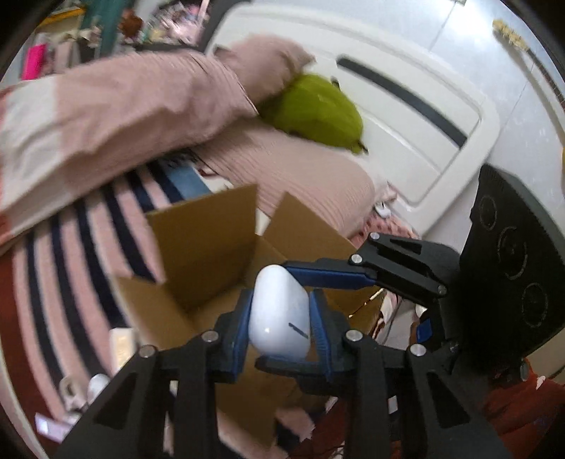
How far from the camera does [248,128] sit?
1.817 feet

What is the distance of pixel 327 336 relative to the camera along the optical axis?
0.087 metres

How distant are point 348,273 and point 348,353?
0.057 m

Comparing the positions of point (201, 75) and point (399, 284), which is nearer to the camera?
point (399, 284)

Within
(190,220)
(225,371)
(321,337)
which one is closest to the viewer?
(225,371)

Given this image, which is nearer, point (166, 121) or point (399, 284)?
point (399, 284)

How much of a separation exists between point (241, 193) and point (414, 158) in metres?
0.633

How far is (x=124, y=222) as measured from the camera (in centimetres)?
32.1

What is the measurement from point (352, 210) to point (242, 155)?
0.936ft

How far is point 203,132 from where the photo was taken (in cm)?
42.7

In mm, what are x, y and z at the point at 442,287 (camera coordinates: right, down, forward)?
(106, 32, 110)

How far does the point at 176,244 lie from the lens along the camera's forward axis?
0.579 feet

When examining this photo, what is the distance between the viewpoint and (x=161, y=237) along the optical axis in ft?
0.525

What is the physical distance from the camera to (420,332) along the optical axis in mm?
119

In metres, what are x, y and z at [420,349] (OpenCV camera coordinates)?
(0.058, 0.046, 0.068)

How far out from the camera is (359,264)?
0.132 metres

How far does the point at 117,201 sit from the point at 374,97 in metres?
0.804

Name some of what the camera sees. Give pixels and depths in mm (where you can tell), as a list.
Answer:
- white panel [405, 105]: 527 mm
- open cardboard box [198, 247]: 201 mm
- white earbud case [278, 317]: 99 mm
- striped rug [71, 265]
